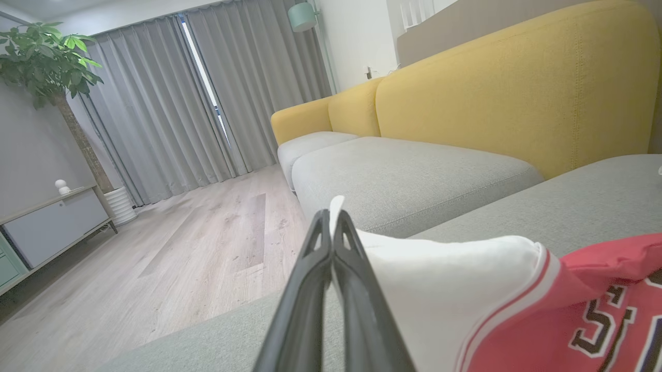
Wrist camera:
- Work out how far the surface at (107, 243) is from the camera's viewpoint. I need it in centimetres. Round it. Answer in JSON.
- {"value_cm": 209}
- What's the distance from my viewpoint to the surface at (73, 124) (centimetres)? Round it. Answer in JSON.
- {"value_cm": 228}
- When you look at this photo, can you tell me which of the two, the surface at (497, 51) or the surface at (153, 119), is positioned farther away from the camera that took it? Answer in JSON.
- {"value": "surface at (153, 119)"}
